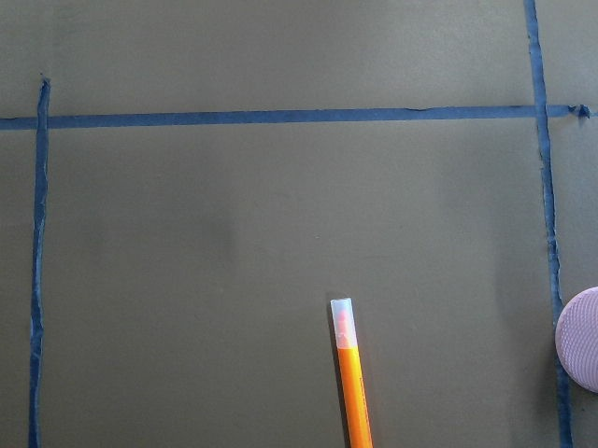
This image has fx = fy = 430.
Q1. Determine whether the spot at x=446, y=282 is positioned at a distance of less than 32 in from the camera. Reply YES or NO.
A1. YES

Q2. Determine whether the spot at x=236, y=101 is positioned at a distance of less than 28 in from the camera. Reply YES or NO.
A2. YES

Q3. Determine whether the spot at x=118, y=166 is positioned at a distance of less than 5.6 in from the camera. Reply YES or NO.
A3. NO

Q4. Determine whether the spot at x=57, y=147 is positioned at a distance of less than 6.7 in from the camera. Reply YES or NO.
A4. NO

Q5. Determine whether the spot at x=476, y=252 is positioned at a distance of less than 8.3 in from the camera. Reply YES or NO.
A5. NO

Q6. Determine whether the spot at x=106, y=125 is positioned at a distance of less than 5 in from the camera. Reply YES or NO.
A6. NO

